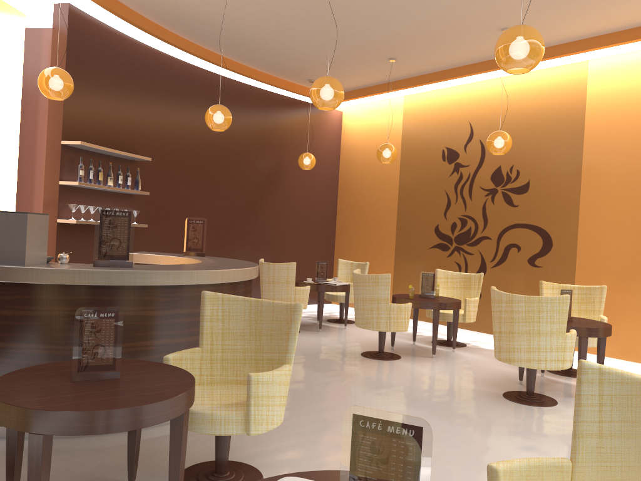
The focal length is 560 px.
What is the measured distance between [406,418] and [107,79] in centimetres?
665

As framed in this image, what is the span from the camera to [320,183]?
10.4m

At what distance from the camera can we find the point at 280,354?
325 centimetres

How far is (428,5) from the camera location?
614 cm

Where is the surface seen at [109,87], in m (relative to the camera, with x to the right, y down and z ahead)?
(-2.59, -1.88, 6.83)

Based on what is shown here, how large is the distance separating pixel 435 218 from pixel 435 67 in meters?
2.32

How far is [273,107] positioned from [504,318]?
5.95 metres

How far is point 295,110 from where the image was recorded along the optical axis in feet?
32.4

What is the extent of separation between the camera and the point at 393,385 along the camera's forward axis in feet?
17.5

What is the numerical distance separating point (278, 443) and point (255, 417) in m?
0.97

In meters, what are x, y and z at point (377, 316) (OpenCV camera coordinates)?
(0.64, 0.87, 6.32)

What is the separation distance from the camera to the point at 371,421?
4.14 ft

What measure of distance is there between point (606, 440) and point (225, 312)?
2.23 meters

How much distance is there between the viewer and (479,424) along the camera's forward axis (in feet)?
14.2

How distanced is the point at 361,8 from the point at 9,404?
5.55m

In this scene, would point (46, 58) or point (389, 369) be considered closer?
point (389, 369)

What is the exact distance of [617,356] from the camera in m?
6.81

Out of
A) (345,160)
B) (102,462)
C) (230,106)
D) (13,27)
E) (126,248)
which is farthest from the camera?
(345,160)

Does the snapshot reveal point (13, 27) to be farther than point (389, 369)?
Yes

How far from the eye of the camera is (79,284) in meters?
3.51

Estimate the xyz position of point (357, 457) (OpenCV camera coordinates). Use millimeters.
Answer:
(84, 498, 1276)

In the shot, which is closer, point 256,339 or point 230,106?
point 256,339

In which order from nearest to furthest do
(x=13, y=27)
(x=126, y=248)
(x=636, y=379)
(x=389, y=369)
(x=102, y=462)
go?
(x=636, y=379) < (x=102, y=462) < (x=126, y=248) < (x=389, y=369) < (x=13, y=27)
